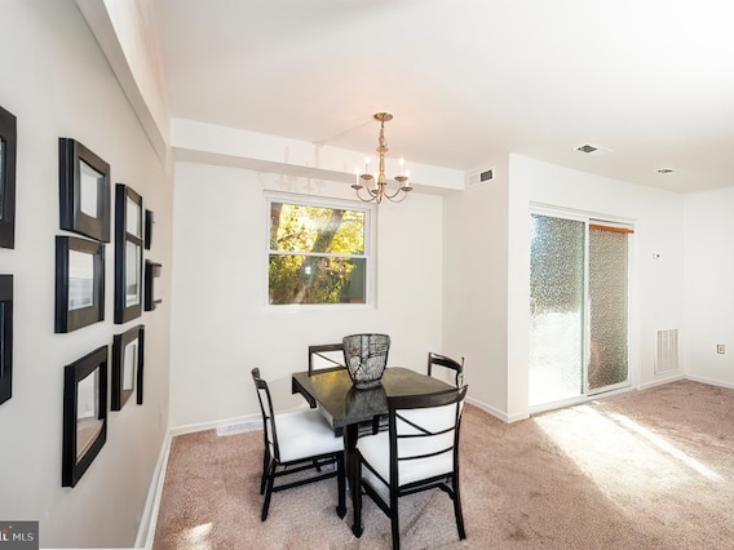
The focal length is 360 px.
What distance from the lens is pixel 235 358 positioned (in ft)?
11.2

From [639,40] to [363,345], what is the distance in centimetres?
228

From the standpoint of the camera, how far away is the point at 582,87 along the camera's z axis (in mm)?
2398

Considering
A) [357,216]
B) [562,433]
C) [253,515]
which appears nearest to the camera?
[253,515]

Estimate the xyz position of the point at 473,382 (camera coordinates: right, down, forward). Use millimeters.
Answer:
(1154, 1169, 3953)

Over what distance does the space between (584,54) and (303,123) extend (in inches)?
77.5

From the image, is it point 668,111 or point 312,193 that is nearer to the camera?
point 668,111

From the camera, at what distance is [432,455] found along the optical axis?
186 cm

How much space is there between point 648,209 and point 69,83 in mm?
5862

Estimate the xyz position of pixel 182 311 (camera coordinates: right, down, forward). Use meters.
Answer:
(-1.64, 0.33, 3.21)

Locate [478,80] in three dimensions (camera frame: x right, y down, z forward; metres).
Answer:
(0.71, -1.24, 2.33)

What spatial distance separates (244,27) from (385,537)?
2.78 meters

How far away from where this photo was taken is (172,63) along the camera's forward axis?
215 cm

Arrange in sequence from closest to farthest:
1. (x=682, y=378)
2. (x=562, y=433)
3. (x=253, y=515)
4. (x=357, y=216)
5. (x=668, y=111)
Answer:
(x=253, y=515)
(x=668, y=111)
(x=562, y=433)
(x=357, y=216)
(x=682, y=378)

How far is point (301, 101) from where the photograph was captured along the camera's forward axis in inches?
103

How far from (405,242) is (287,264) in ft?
4.57

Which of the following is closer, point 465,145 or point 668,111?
point 668,111

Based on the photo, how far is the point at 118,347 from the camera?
145 cm

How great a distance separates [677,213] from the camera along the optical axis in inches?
200

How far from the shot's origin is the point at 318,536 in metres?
1.95

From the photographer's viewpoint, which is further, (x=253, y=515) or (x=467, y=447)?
(x=467, y=447)

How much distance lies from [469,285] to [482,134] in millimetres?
1606

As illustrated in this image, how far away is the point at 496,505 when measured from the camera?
224cm
